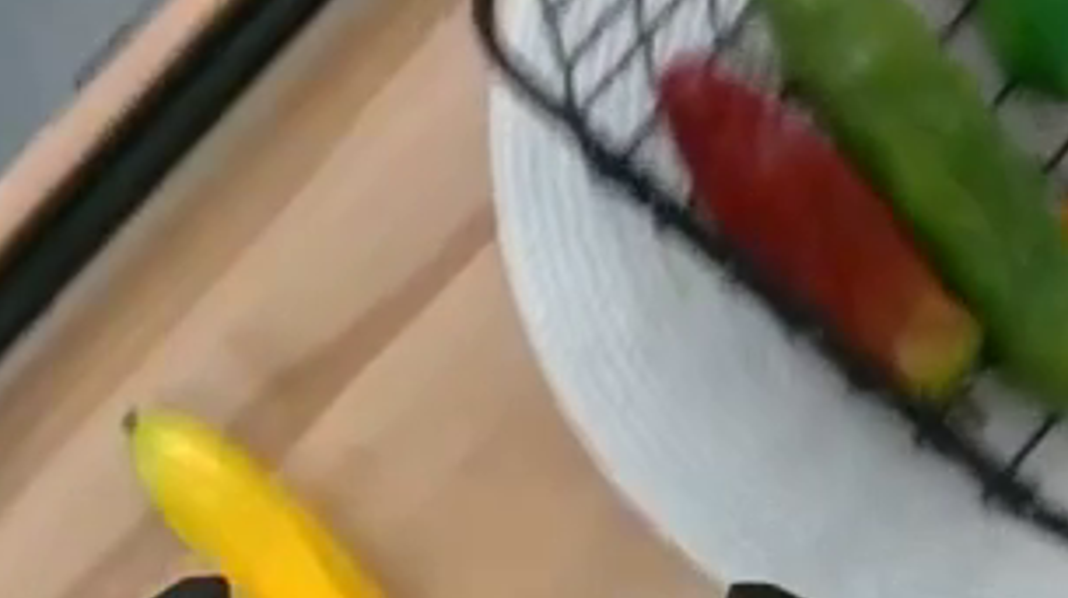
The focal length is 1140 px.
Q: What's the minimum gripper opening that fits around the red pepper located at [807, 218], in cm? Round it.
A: 4 centimeters
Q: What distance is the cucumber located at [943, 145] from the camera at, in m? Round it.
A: 0.32 meters
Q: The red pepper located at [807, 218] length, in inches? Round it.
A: 5 inches
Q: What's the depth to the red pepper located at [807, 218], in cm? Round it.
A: 33 centimeters
